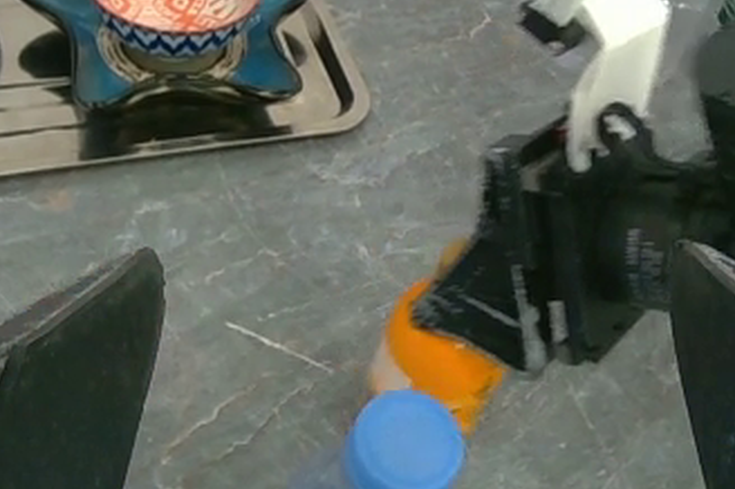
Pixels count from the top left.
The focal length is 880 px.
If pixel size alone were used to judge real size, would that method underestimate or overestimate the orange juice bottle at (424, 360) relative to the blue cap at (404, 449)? underestimate
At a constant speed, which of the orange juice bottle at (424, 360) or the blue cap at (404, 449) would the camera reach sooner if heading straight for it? the blue cap
